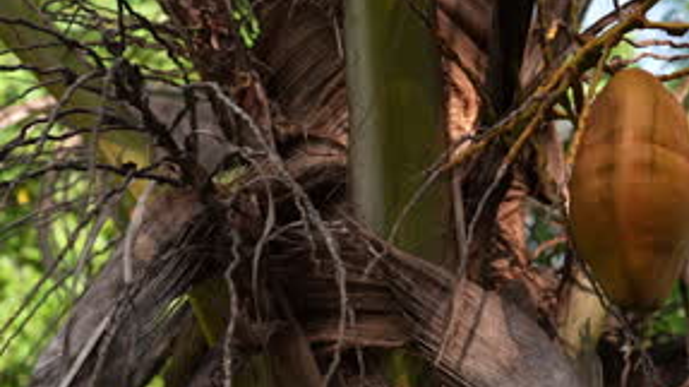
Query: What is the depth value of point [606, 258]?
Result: Point [606, 258] sits about 203 centimeters away.
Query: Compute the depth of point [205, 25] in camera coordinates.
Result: 247 centimeters, roughly.
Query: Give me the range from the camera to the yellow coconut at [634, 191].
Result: Approximately 200 centimeters.
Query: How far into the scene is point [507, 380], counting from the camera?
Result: Looks like 229 centimeters.
